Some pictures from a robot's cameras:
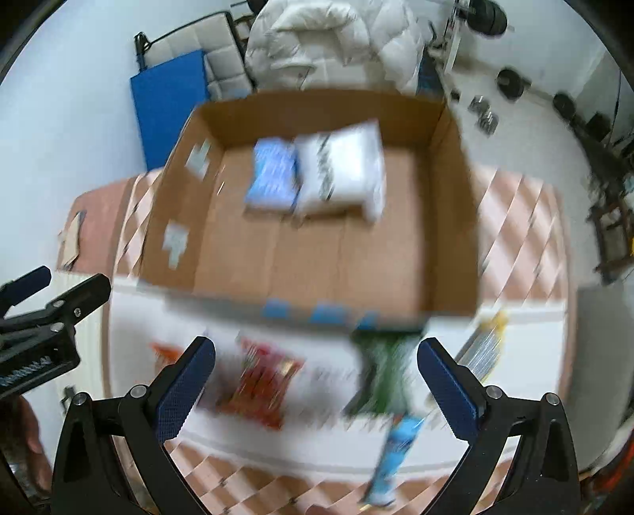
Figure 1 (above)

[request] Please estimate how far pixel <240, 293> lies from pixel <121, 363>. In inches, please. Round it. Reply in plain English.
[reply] Just about 11 inches.
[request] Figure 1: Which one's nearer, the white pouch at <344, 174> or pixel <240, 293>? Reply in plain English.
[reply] The white pouch at <344, 174> sits closer.
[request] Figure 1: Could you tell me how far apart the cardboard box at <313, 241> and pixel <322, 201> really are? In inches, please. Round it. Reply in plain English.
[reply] roughly 2 inches
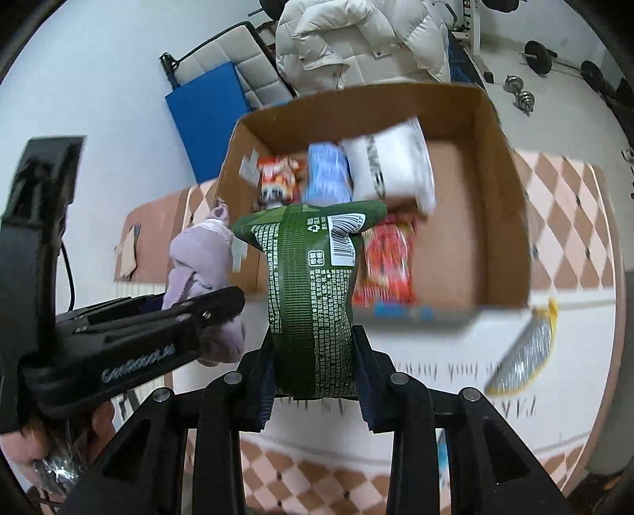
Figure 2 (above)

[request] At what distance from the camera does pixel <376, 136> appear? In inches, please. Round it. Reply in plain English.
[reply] Around 10 inches.
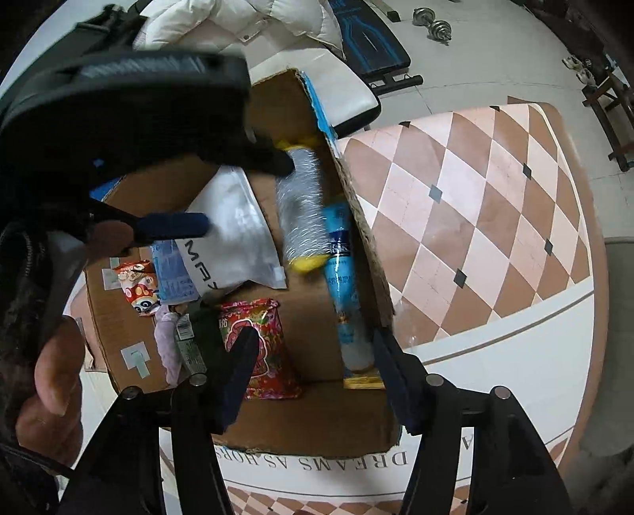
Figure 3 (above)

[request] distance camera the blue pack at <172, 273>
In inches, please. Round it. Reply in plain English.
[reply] 9 inches or so.
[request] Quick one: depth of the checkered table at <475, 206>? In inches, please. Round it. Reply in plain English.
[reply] Close to 8 inches.
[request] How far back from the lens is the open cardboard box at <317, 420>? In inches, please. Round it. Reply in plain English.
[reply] The open cardboard box at <317, 420> sits about 7 inches away.
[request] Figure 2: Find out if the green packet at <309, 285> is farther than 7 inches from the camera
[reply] nope
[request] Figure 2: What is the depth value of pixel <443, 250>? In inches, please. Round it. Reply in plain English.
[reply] I'd estimate 11 inches.
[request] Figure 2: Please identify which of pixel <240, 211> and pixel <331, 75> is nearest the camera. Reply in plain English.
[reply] It looks like pixel <240, 211> is nearer.
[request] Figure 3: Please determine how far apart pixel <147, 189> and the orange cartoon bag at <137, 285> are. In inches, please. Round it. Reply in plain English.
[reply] Estimated: 5 inches.
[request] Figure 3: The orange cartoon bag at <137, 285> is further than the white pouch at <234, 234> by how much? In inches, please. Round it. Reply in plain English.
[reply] That's about 2 inches.
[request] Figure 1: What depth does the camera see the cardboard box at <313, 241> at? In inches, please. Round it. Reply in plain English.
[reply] Roughly 12 inches.
